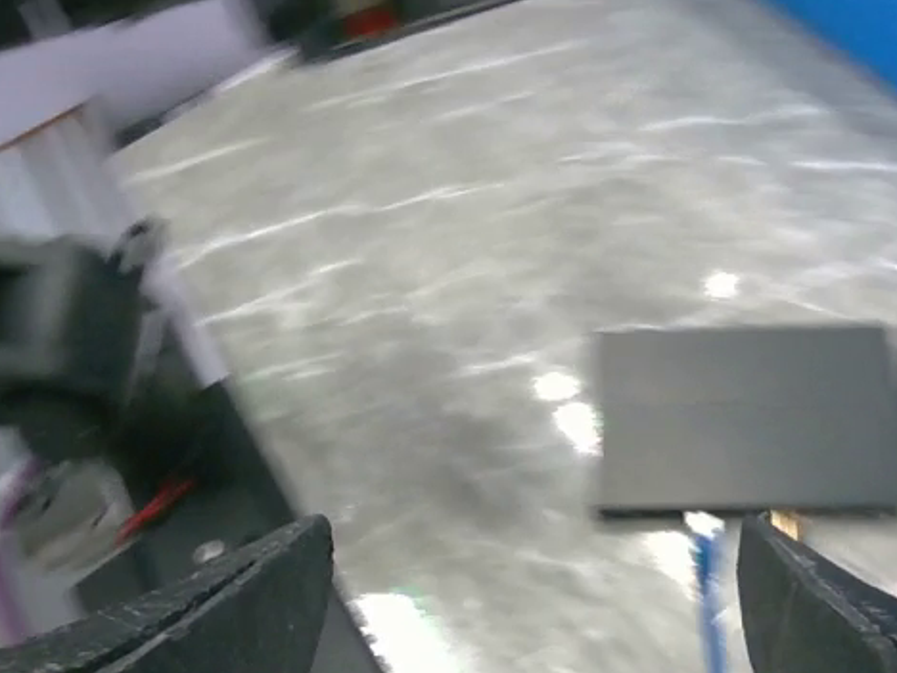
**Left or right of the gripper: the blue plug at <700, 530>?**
right

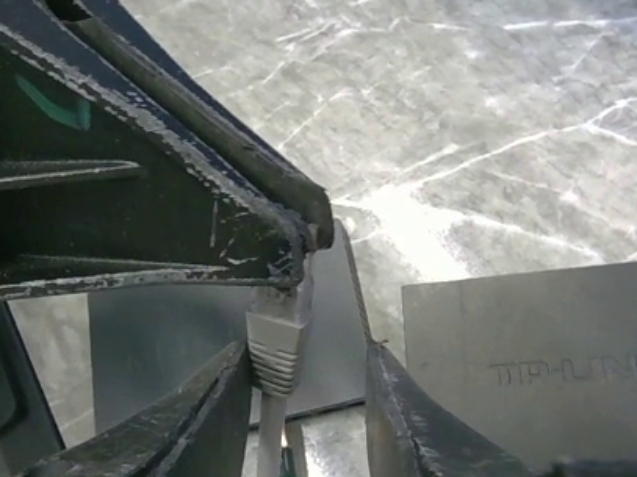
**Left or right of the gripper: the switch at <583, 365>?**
right

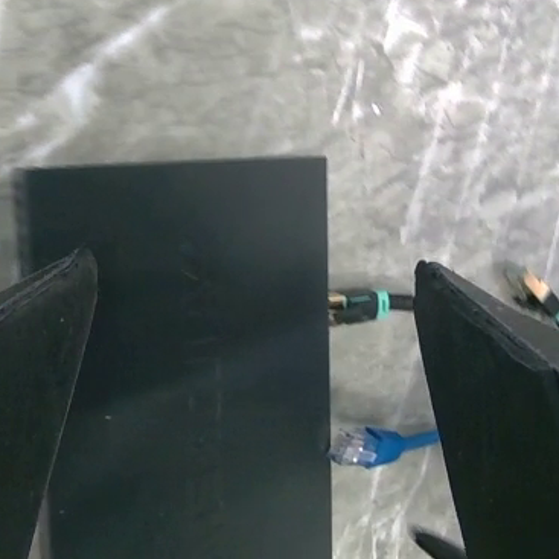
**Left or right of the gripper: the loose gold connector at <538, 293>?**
right

